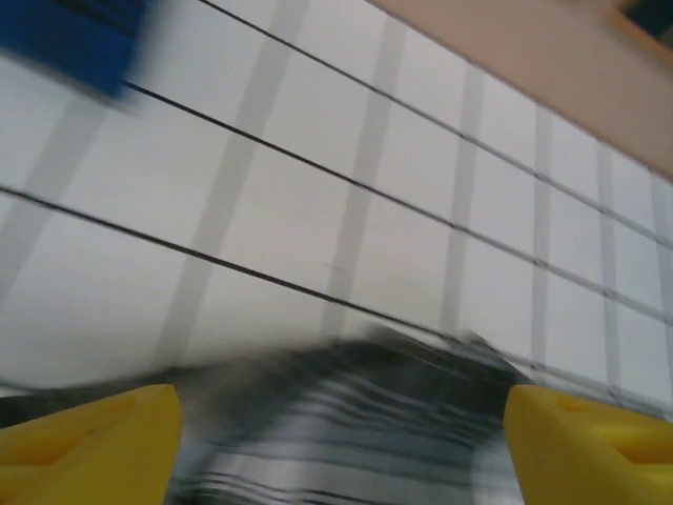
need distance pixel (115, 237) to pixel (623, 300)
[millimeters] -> 484 mm
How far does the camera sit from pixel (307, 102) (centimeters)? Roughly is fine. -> 34 cm
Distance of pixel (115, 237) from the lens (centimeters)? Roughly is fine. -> 25 cm
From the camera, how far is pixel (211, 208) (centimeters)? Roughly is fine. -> 28 cm
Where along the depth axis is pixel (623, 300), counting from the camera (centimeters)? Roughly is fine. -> 44 cm
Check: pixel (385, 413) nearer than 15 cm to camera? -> No
